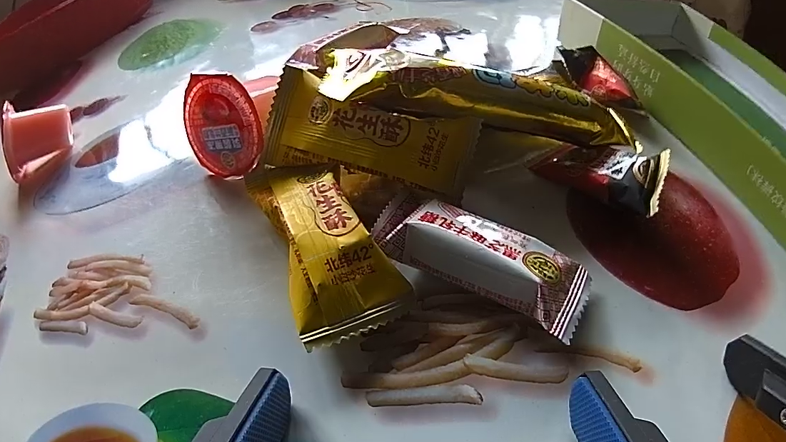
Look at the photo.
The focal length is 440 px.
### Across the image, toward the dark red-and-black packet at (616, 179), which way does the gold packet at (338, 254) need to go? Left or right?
Right.

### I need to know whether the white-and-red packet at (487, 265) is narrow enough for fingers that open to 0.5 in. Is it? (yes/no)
No.

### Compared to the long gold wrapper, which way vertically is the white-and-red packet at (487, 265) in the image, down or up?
Down.

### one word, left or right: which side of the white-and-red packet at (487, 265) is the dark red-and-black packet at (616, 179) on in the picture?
Right.

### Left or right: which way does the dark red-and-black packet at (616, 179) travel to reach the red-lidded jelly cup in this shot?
Left.

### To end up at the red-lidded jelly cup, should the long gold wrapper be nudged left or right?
Left.

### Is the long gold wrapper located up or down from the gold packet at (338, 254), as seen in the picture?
Up.

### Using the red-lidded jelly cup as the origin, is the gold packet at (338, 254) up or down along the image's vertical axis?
Down.

